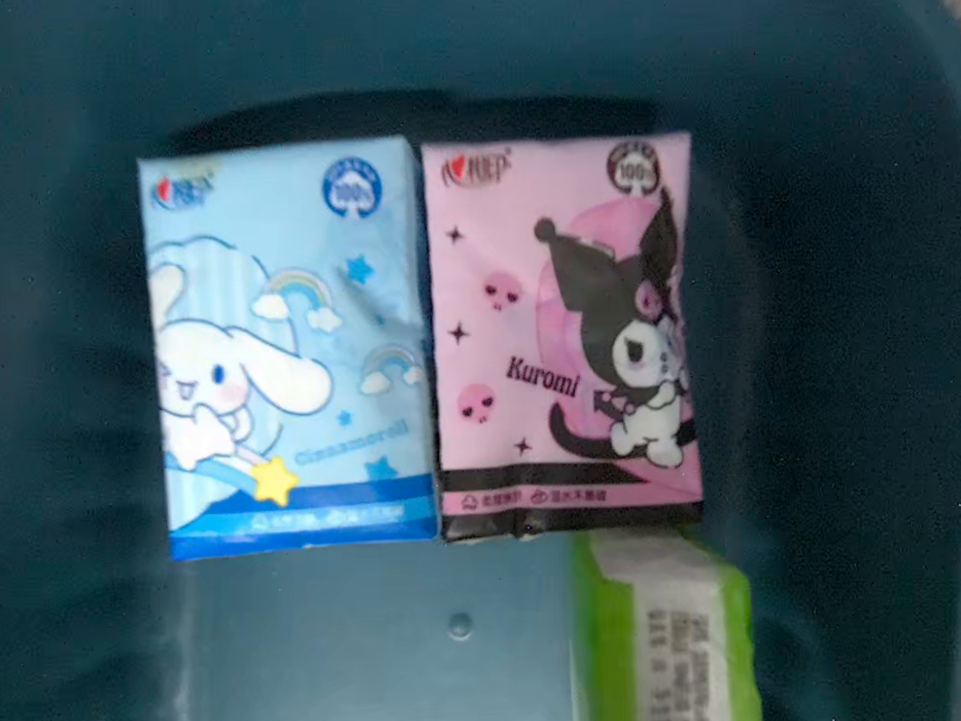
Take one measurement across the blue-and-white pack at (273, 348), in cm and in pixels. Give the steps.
Physical size ≈ 5.1 cm
Edges: (156, 359), (426, 336)
Size in pixels = √((426 − 156)² + (359 − 336)²) = 271 px
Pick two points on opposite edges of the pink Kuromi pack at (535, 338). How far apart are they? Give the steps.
Physical size ≈ 4.8 cm
Edges: (436, 343), (684, 331)
Size in pixels = √((684 − 436)² + (343 − 331)²) = 248 px
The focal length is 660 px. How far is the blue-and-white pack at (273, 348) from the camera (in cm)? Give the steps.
Depth = focal length × physical size / size in pixels = 660 × 5.1 / 271 = 12.4 cm
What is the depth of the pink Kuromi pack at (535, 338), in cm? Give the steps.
Depth = focal length × physical size / size in pixels = 660 × 4.8 / 248 = 12.8 cm
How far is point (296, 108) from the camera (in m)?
0.140
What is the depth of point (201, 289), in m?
0.123
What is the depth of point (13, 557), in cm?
11.3
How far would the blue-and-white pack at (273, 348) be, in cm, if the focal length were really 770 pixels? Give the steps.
Depth = focal length × physical size / size in pixels = 770 × 5.1 / 271 = 14.5 cm
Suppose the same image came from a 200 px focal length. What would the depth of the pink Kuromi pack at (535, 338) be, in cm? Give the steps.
Depth = focal length × physical size / size in pixels = 200 × 4.8 / 248 = 3.9 cm
